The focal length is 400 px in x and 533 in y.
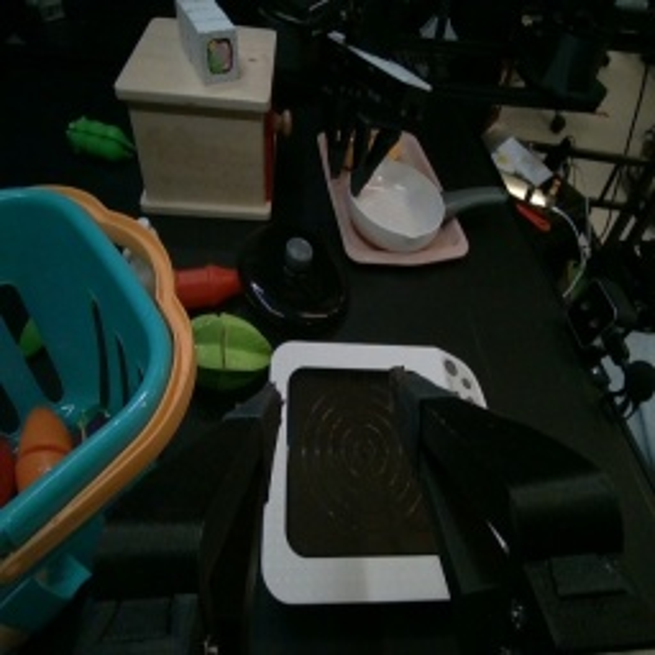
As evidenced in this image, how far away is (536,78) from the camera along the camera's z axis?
2.383ft

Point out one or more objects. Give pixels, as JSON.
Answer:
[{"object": "white slab", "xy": [359, 461]}, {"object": "teal basket", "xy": [106, 385]}]

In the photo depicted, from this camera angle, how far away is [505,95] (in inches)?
29.16
